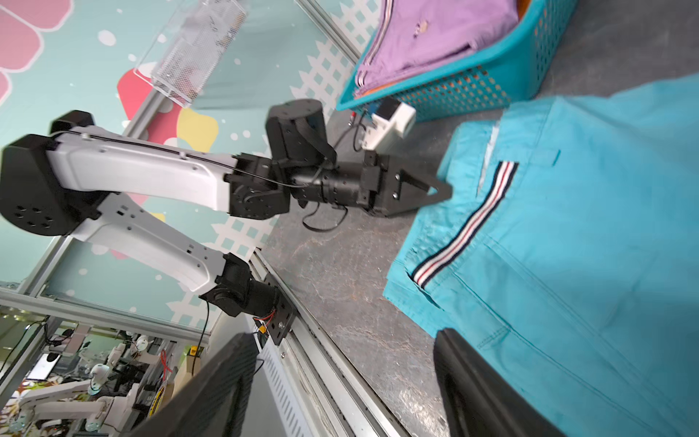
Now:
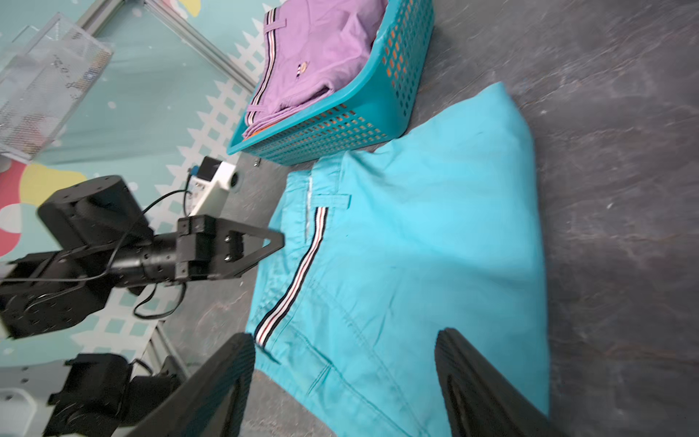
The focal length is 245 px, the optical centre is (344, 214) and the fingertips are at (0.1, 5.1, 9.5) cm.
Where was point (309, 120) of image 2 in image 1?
[437, 80]
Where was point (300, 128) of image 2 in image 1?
[421, 88]
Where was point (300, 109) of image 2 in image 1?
[430, 68]
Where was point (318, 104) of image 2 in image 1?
[457, 63]
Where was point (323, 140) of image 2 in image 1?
[438, 101]
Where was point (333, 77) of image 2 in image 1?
[477, 36]
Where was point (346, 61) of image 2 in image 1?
[488, 20]
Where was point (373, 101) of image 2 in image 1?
[511, 63]
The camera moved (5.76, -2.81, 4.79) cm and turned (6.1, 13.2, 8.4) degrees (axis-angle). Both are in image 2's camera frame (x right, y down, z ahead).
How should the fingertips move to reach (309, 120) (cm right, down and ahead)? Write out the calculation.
Same point in image 1: (437, 80)
Lens distortion: small
With the camera's turn undone = (437, 80) rotated by (-6.1, -13.2, -8.4) degrees = (357, 111)
Disparity in x = 357 - 309 = 48 px
Pixels from centre = 357 - 344 = 13 px
Depth = (focal length · move right - pixels from centre · move ahead) / disparity = (245 · 5.76 - 13 · 4.79) / 48 = (1411.2 - 62.27) / 48 = 1348.93 / 48 = 28.1 cm
Right of the camera ≈ -4.1 cm
Down from the camera ≈ -10.1 cm
Offset = (right, down, depth) - fingertips = (-4.1, -10.1, 28.1) - (0.1, 5.1, 9.5) = (-4.2, -15.2, 18.6) cm
Between the fingers? no
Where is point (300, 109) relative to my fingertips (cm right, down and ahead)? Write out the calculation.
Same point in image 1: (430, 68)
Lens distortion: small
With the camera's turn undone = (430, 68) rotated by (-6.1, -13.2, -8.4) degrees = (350, 101)
Disparity in x = 350 - 300 = 50 px
Pixels from centre = 350 - 344 = 6 px
Depth = (focal length · move right - pixels from centre · move ahead) / disparity = (245 · 5.76 - 6 · 4.79) / 50 = (1411.2 - 28.74) / 50 = 1382.46 / 50 = 27.6 cm
Right of the camera ≈ -5.0 cm
Down from the camera ≈ -11.1 cm
Offset = (right, down, depth) - fingertips = (-5.0, -11.1, 27.6) - (0.1, 5.1, 9.5) = (-5.1, -16.2, 18.1) cm
Between the fingers? no
